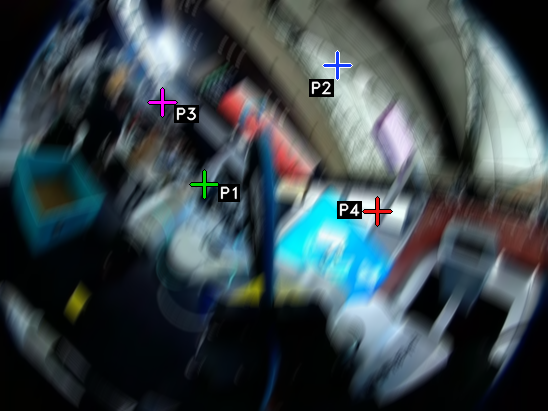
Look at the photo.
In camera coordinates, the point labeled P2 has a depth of 416 centimeters.
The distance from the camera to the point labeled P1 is 476 centimeters.
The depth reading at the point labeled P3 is 520 centimeters.
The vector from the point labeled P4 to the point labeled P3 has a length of 774 centimeters.
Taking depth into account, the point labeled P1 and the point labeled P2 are 562 centimeters apart.
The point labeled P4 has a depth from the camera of 185 centimeters.
